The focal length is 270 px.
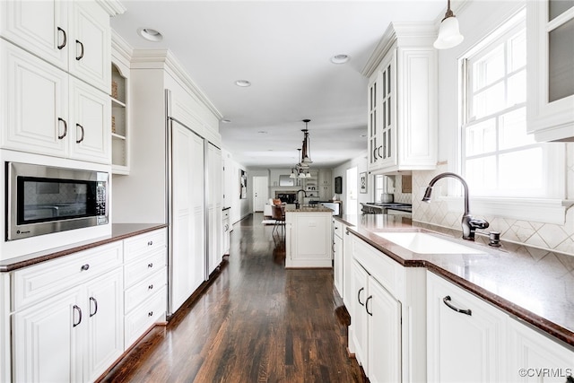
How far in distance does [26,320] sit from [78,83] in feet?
4.16

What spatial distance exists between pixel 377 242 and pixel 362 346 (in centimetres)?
74

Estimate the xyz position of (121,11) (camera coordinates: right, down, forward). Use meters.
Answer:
(-1.13, -1.24, 1.83)

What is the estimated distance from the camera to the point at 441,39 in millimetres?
1326

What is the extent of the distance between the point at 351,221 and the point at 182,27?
2096 millimetres

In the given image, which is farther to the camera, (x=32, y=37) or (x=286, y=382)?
(x=286, y=382)

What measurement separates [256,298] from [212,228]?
122 centimetres

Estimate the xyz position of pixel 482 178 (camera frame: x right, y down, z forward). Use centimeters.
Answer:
(129, -9, 176)

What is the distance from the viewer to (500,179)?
1597 mm

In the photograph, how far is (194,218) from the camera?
302cm

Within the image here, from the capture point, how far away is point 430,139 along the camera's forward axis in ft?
6.95

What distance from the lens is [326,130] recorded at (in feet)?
17.5

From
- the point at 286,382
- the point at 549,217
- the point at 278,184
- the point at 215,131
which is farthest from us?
the point at 278,184

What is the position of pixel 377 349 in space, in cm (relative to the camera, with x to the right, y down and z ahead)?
(47, 82, 138)

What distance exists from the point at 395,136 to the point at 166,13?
1.92 m

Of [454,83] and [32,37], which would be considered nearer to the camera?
[32,37]

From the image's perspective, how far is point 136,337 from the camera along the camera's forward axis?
201cm

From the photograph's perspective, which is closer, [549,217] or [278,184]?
[549,217]

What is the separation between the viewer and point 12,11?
121 cm

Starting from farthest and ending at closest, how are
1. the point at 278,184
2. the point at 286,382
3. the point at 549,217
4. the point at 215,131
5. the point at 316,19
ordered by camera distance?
1. the point at 278,184
2. the point at 215,131
3. the point at 316,19
4. the point at 286,382
5. the point at 549,217

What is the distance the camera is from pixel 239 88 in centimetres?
322

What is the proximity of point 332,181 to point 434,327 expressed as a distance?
42.5 ft

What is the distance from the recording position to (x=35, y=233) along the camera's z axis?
1.30 m
